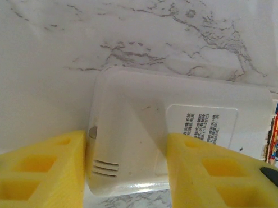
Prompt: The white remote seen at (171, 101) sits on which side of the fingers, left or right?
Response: right

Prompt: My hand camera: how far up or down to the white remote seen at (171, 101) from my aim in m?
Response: 0.020 up

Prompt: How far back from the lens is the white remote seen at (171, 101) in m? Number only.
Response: 0.088

